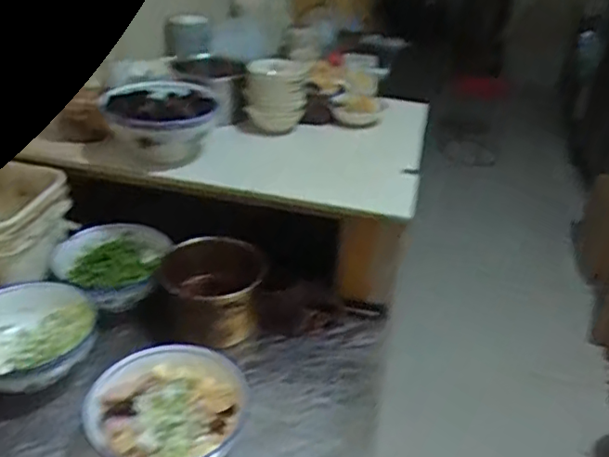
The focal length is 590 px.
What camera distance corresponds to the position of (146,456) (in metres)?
0.711

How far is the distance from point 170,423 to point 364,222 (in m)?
0.415

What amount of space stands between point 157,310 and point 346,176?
453 mm

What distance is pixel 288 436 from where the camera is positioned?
2.691ft

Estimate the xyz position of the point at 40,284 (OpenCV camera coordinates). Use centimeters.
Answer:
(-40.7, 8.6, 90.9)

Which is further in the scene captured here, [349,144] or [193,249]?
[349,144]

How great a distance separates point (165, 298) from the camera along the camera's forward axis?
0.921 m

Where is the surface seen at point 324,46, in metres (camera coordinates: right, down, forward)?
(0.079, -0.720, 2.341)

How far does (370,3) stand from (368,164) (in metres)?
1.258

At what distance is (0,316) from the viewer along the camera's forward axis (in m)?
0.897

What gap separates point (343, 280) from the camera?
1.043m

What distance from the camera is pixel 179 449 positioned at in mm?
726

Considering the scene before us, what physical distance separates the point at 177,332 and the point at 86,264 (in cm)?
22.9

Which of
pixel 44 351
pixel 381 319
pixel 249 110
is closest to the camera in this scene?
pixel 44 351

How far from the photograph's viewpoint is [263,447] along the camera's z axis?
2.633ft

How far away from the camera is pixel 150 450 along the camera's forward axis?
717 mm

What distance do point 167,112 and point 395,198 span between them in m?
0.448

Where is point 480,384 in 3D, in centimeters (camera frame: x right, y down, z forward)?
(61.3, 54.2, 205.8)

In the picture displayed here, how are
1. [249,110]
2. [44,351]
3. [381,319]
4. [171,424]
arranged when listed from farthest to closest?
[249,110], [381,319], [44,351], [171,424]

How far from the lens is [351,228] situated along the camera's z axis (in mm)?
961

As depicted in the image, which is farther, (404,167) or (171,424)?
(404,167)

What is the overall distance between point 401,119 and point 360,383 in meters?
0.501

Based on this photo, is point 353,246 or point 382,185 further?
point 382,185
